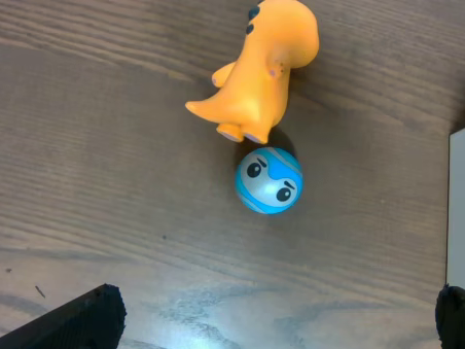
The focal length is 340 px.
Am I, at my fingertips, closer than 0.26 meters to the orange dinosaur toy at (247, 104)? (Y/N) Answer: Y
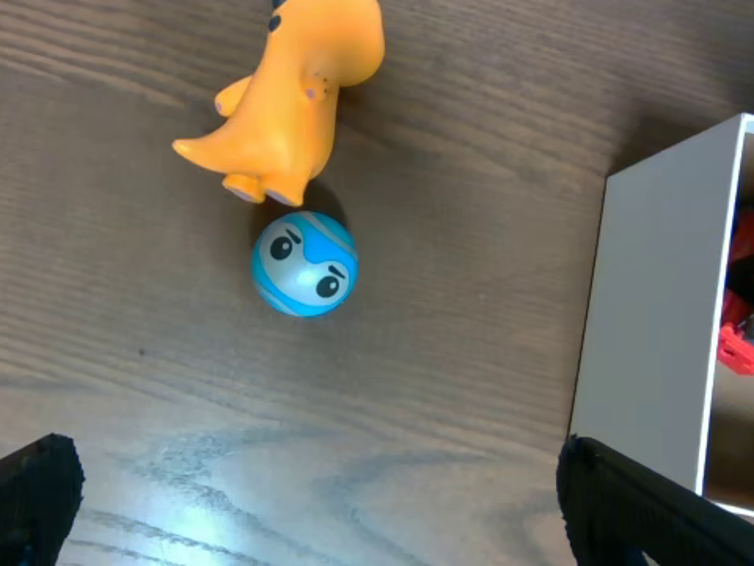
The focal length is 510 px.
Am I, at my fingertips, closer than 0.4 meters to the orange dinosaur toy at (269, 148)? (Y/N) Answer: Y
